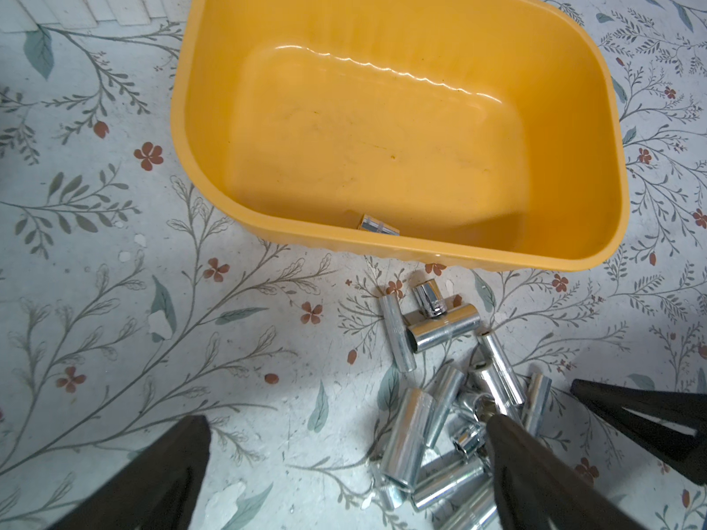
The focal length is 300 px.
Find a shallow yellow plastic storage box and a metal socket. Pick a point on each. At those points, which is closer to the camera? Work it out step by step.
Shallow yellow plastic storage box: pixel (431, 115), depth ~ 22.5 cm
Metal socket: pixel (437, 330), depth ~ 18.5 cm
Depths: 18.5 < 22.5
Closer: metal socket
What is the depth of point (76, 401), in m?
0.153
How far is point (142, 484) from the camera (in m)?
0.067
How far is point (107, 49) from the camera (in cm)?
19.2
